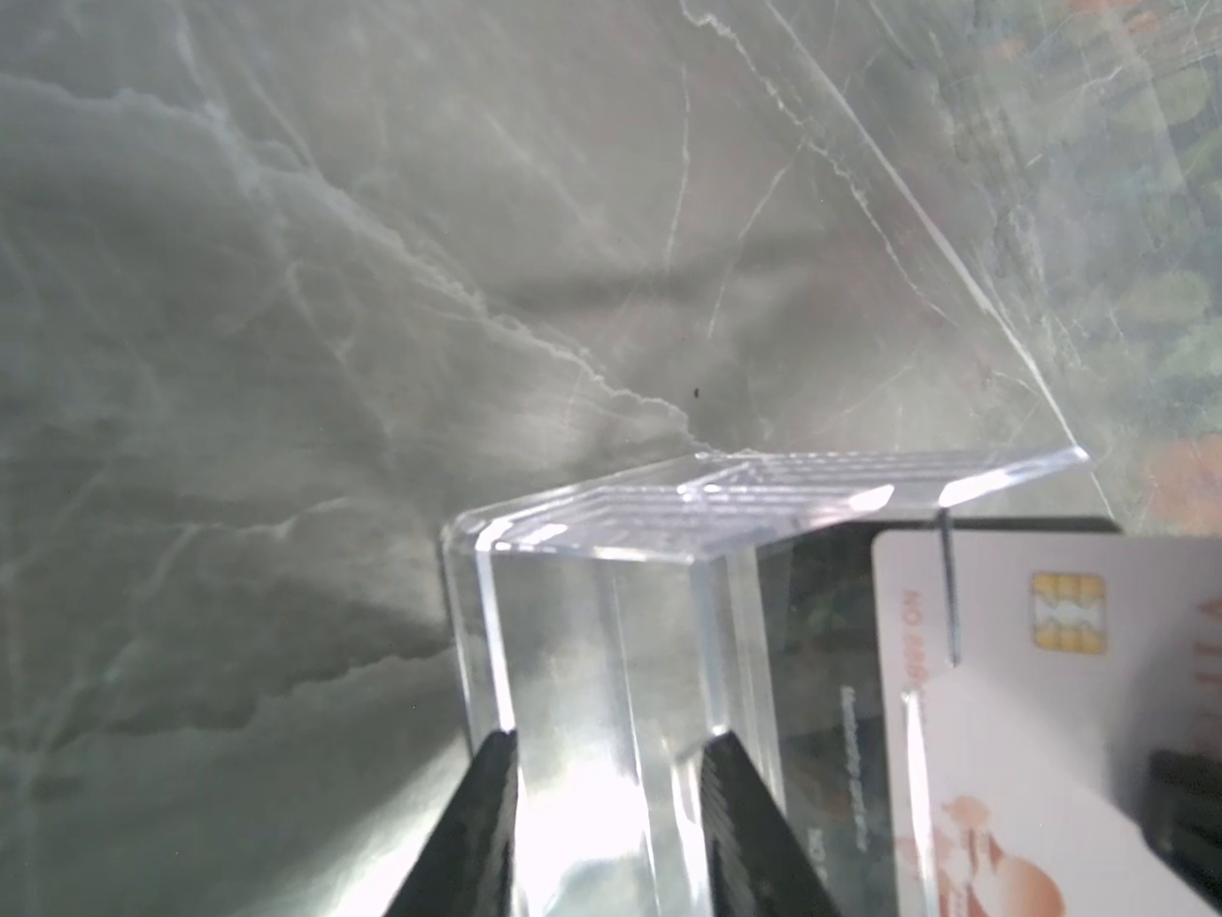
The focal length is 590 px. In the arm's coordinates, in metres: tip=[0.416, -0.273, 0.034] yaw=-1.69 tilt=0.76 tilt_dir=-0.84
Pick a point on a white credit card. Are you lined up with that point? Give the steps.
White credit card: at (1086, 716)
Spot straight below the gripper: (548, 719)
Offset right in the image ≈ 0.054 m
Offset up in the image ≈ 0.010 m
Image right, in the arm's axes = (cos(yaw), sin(yaw)) = (cos(-1.69), sin(-1.69)) = (-0.119, -0.993)
Image up, in the arm's axes = (-sin(yaw), cos(yaw)) = (0.993, -0.119)
Move = offset right × image right + offset up × image up = 0.054 × (-0.119, -0.993) + 0.010 × (0.993, -0.119) = (0.004, -0.055) m
Target = tip + move = (0.416, -0.273) + (0.004, -0.055) = (0.420, -0.328) m
Distance to move = √(0.004² + (-0.055)²) = 0.055 m
Lined up (within 0.02 m)? 0.055 ≥ 0.02, so no
